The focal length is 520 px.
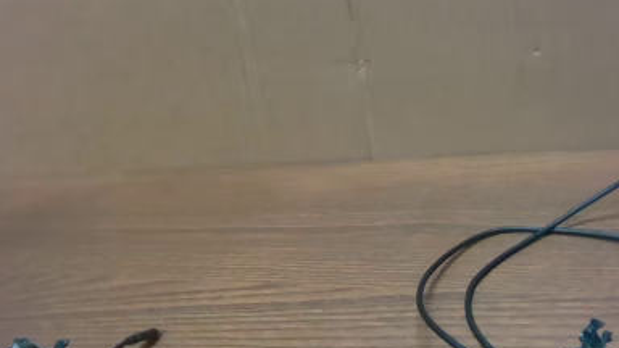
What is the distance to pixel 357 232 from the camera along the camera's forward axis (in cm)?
50.5

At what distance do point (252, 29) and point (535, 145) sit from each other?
0.359m

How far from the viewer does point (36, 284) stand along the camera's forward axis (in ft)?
1.755

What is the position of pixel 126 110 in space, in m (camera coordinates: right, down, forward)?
(-0.260, -0.090, 0.748)

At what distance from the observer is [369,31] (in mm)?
595

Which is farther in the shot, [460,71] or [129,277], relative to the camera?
[460,71]

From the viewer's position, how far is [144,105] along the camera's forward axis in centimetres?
73.5

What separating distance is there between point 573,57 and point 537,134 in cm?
9.0

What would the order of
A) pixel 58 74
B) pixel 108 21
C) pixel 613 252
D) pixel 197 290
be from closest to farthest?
1. pixel 613 252
2. pixel 197 290
3. pixel 108 21
4. pixel 58 74

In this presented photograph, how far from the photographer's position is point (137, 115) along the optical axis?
29.37 inches

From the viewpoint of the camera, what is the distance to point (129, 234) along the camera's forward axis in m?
0.599

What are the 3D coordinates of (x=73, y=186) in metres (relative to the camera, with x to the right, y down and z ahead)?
(-0.353, 0.018, 0.787)

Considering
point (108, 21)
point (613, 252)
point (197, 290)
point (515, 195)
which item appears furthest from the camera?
point (108, 21)

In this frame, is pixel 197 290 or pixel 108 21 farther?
pixel 108 21

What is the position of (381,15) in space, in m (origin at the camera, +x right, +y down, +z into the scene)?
(0.080, -0.177, 0.584)

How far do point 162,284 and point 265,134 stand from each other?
0.268m

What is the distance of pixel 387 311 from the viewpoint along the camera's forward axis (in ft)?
1.285

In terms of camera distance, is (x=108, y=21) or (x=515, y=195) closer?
(x=515, y=195)

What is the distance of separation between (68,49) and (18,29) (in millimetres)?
86

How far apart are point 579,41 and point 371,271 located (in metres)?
0.325

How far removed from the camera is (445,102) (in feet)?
1.968

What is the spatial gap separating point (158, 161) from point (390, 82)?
0.362 meters

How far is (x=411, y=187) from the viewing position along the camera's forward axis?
0.568 meters
